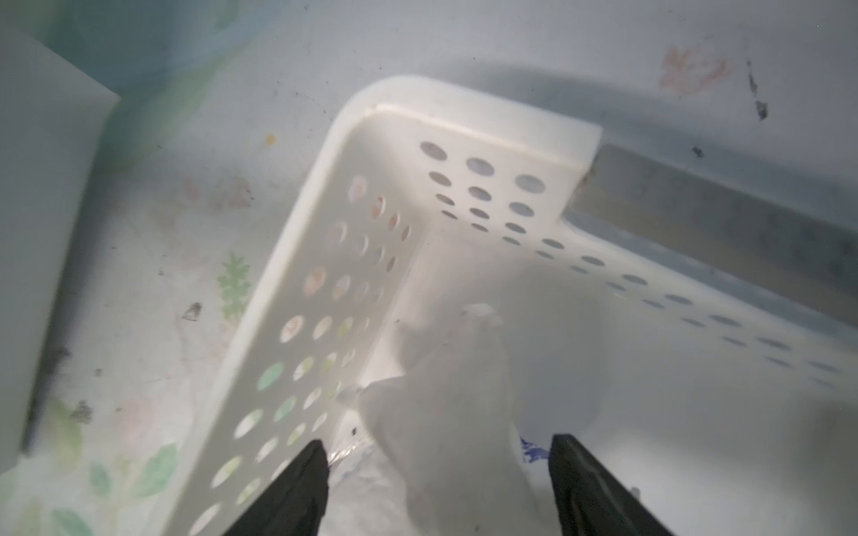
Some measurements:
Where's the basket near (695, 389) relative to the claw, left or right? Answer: Right
